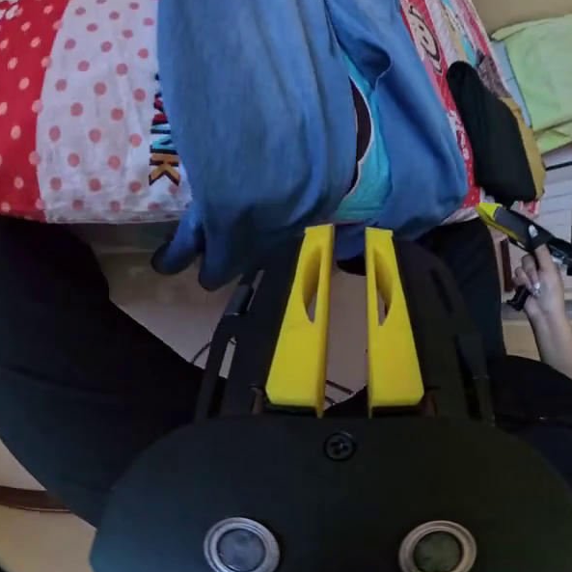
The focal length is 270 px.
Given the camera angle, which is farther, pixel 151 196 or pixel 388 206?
pixel 388 206

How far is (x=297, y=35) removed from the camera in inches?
7.48

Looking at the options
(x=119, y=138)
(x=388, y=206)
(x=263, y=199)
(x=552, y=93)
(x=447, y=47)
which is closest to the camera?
(x=119, y=138)

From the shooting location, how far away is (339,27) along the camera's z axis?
8.63 inches

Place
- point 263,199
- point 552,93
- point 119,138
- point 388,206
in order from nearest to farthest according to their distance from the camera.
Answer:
point 119,138
point 263,199
point 388,206
point 552,93

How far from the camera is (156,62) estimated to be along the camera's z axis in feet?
0.503

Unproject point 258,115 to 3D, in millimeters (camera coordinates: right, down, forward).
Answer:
(-28, -135, 194)

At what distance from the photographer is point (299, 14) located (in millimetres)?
191

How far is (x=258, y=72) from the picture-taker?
0.607 ft

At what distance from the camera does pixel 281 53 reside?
189 millimetres

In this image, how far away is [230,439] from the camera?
57 mm

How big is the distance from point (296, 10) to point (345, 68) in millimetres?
88

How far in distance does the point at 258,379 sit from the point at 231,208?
0.168 m

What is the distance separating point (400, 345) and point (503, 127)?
71.4cm

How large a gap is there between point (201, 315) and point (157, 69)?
76.9 centimetres

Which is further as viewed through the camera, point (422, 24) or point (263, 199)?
point (422, 24)

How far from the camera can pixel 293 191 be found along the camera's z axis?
23.1 cm

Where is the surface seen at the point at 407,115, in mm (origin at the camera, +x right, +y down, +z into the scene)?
(149, -217, 276)

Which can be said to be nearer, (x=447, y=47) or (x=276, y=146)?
(x=276, y=146)

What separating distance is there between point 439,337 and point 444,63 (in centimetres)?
72.4

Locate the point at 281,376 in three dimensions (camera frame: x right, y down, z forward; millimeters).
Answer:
(-2, 24, 73)

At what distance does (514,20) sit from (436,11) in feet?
6.342

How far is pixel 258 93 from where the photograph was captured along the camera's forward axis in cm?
18.9
